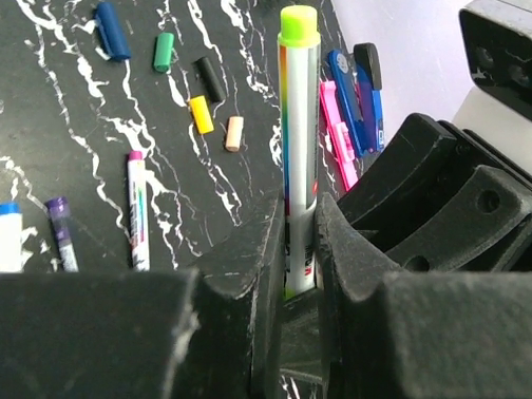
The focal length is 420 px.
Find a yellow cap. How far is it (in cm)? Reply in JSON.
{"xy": [198, 103], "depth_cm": 34.4}
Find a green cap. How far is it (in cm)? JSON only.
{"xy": [299, 32], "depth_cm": 10.9}
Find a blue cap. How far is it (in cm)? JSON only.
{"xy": [8, 208], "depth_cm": 22.0}
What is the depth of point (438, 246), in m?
0.141
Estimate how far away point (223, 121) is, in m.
0.374
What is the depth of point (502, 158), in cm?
15.8
